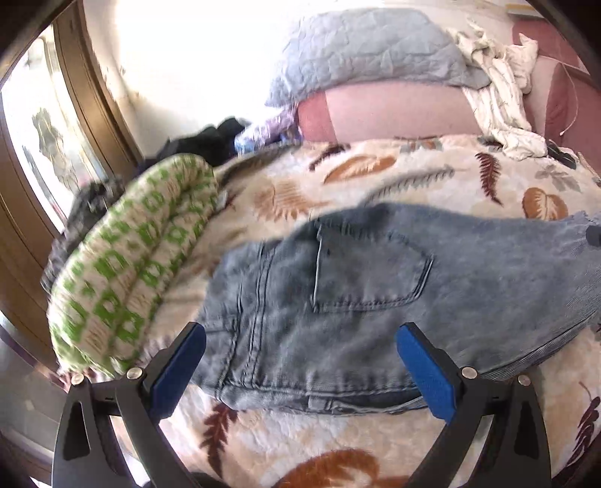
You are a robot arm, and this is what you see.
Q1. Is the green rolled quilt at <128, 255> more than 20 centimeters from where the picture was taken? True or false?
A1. True.

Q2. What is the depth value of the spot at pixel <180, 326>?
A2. Approximately 25.7 centimeters.

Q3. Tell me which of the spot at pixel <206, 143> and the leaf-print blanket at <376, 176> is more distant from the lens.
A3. The spot at pixel <206, 143>.

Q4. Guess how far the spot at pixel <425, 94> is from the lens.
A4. Approximately 42.9 centimeters.

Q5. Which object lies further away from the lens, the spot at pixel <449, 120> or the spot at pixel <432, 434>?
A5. The spot at pixel <449, 120>.

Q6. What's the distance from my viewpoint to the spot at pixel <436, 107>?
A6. Approximately 43.5 centimeters.

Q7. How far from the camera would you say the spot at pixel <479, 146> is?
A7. Approximately 39.1 centimeters.

